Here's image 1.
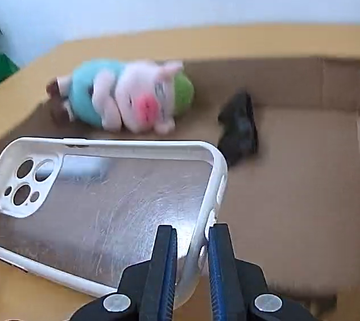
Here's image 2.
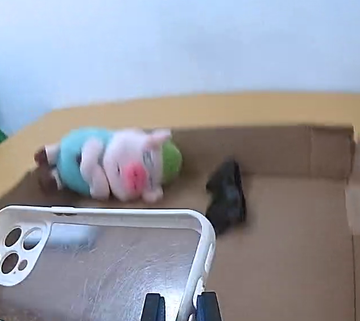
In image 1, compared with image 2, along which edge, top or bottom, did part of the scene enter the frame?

bottom

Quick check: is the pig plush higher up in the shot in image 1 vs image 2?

yes

